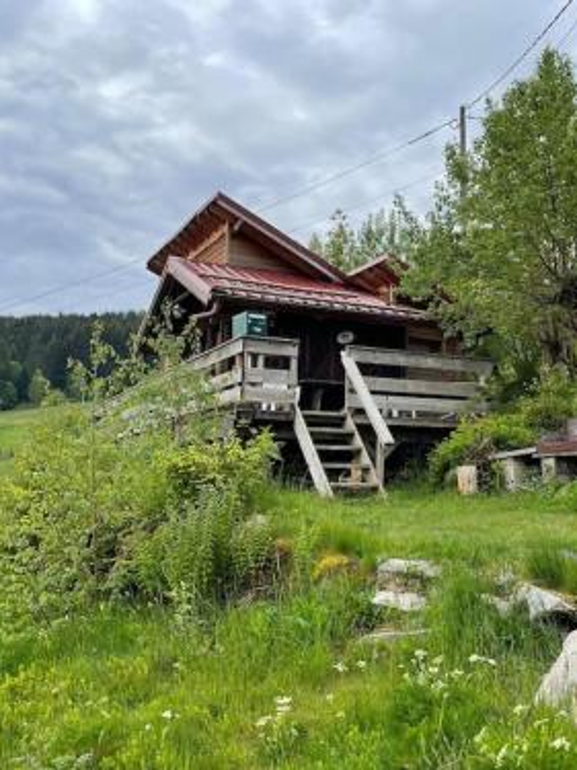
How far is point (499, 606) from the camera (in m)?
4.86
